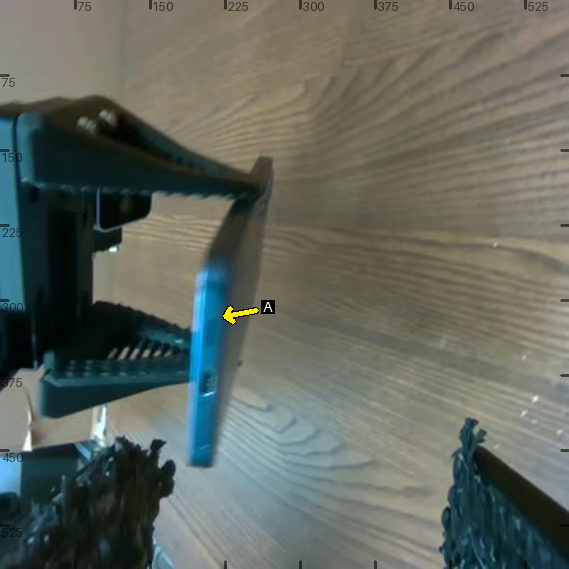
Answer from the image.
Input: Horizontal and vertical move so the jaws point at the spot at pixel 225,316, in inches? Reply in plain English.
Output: Aligning the claw with the spot at pixel 225,316 in the gripper frame takes 0.9 inches to the left and 0.0 inches up.
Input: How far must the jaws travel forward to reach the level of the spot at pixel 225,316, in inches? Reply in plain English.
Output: In the gripper's forward direction, the gap from the tips to the spot at pixel 225,316 measures 2.3 inches.
